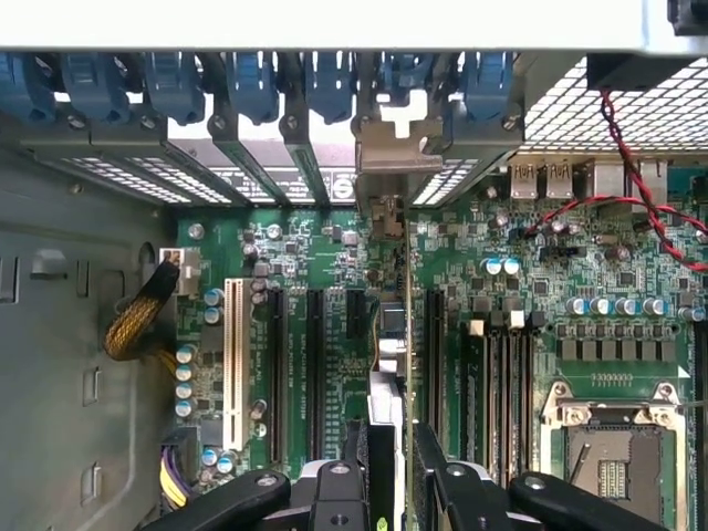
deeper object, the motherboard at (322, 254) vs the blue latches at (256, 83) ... the motherboard
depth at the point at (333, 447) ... 0.229 meters
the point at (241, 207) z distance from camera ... 0.233 meters
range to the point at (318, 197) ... 0.208 meters
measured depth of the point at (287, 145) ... 0.127 meters
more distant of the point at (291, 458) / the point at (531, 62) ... the point at (291, 458)
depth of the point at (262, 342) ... 0.230 meters
